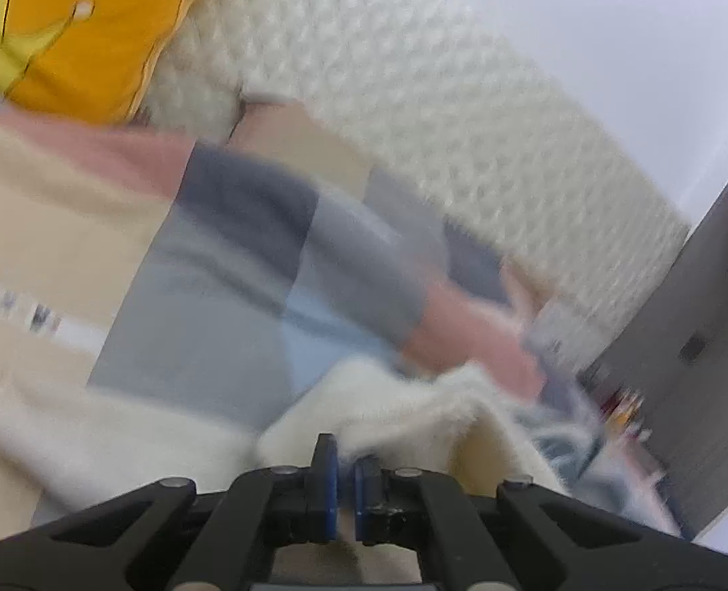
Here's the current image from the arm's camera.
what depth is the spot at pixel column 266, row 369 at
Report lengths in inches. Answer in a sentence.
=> The camera is separated from the spot at pixel column 266, row 369 by 18.2 in.
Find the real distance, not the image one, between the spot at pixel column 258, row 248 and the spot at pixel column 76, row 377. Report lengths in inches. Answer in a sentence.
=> The 3D distance between the spot at pixel column 258, row 248 and the spot at pixel column 76, row 377 comes to 12.4 in.
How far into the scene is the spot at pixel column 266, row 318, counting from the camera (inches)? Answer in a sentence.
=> The spot at pixel column 266, row 318 lies at roughly 21.3 in from the camera.
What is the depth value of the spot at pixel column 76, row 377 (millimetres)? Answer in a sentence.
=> The spot at pixel column 76, row 377 sits 305 mm from the camera.
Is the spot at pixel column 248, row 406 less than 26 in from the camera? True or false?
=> true
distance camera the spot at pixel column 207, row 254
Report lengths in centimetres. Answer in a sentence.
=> The spot at pixel column 207, row 254 has a depth from the camera of 54.0 cm.
